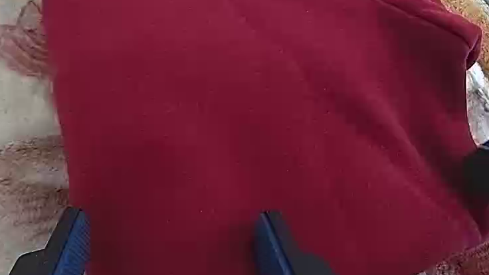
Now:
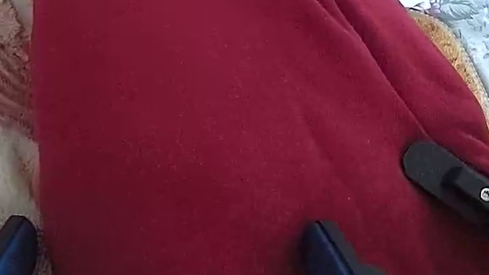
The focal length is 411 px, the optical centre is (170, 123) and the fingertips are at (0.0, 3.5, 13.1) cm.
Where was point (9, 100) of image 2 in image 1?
[41, 62]
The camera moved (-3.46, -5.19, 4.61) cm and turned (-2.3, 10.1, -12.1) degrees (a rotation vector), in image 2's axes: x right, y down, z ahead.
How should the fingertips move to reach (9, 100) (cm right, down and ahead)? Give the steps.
Same point in image 1: (41, 62)
Lens distortion: small
Corrected for the turn = (41, 62) rotated by (2.3, -10.1, 12.1) degrees = (-26, 4)
Disparity in y = 4 - 100 = -96 px
Pixels from centre = 4 - 123 = -119 px
Depth = (focal length * move down - pixels from centre * move ahead) / disparity = (411 * (-5.19) - (-119) * 4.61) / (-96) = (-2133.09 - (-548.59)) / (-96) = -1584.5 / (-96) = 16.5 cm
Right of the camera ≈ -6.8 cm
Down from the camera ≈ -1.0 cm
Offset = (right, down, depth) - fingertips = (-6.8, -1.0, 16.5) - (0.0, 3.5, 13.1) = (-6.8, -4.5, 3.4) cm
Between the fingers? no
